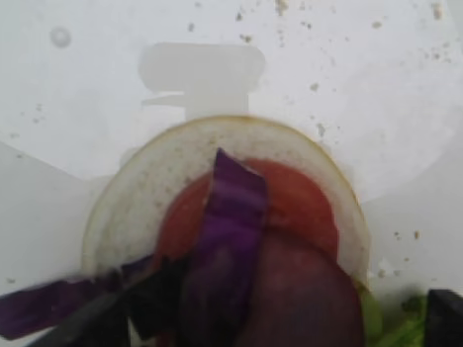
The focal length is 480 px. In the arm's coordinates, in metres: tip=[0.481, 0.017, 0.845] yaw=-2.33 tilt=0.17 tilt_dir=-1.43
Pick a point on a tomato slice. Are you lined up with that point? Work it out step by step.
Tomato slice: pixel (300, 212)
Where the gripper would land: (269, 296)
Gap right in the picture ≈ 0.011 m
Gap up in the picture ≈ 0.022 m
Picture right, in the arm's axes = (cos(yaw), sin(yaw)) = (cos(-2.33), sin(-2.33)) = (-0.688, -0.725)
Picture up, in the arm's axes = (-sin(yaw), cos(yaw)) = (0.725, -0.688)
Move = gap right * picture right + gap up * picture up = 0.011 * (-0.688, -0.725) + 0.022 * (0.725, -0.688) = (0.008, -0.023) m
New position = tip + move = (0.481, 0.017) + (0.008, -0.023) = (0.489, -0.006) m
Distance to move = sqrt(0.008^2 + (-0.023)^2) = 0.024 m
Lined up (within 0.02 m)? 0.024 >= 0.02, so no
